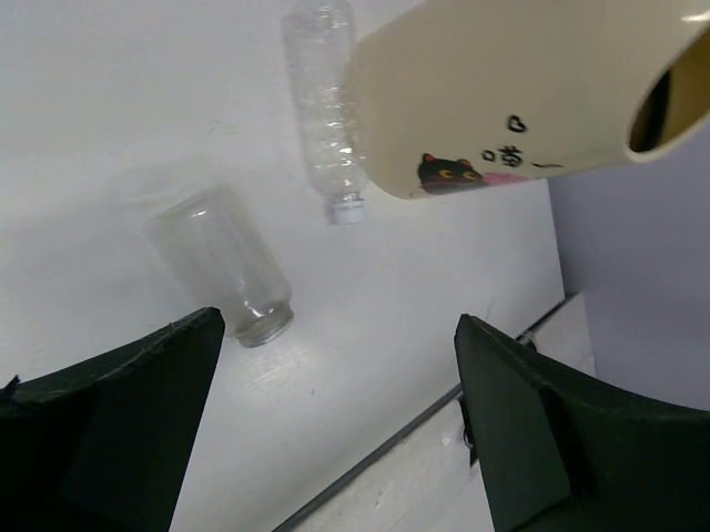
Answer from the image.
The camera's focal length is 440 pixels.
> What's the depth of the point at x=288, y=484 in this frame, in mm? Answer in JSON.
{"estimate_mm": 436}
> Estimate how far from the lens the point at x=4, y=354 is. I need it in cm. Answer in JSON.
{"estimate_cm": 29.4}
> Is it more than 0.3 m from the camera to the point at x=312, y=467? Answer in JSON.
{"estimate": true}
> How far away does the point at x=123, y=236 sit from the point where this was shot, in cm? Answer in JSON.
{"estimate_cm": 33.8}
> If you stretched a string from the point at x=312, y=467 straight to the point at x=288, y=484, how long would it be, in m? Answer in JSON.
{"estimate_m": 0.029}
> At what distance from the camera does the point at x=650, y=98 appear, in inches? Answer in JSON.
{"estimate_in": 15.1}
